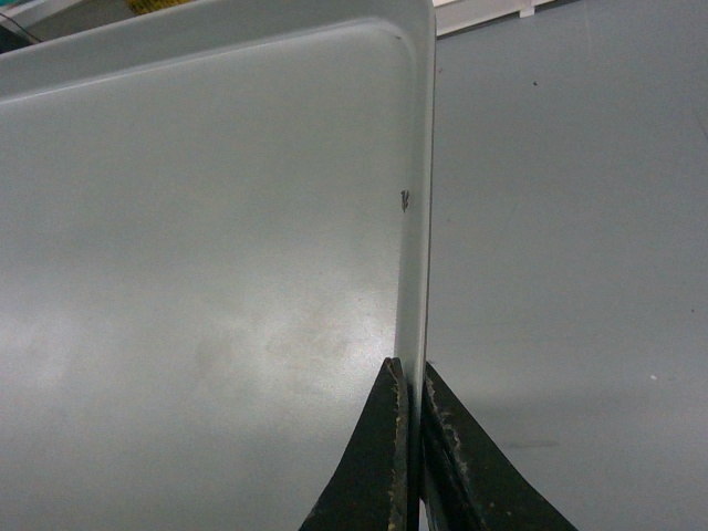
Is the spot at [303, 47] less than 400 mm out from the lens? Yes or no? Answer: yes
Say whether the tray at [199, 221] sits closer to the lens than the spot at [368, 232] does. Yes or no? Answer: no
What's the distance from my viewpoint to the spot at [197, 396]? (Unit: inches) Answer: approx. 4.7 in
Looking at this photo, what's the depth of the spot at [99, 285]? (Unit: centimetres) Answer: approx. 14.4 cm
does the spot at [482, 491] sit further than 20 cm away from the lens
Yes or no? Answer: no
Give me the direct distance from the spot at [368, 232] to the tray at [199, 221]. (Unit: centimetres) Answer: approx. 5.8 cm
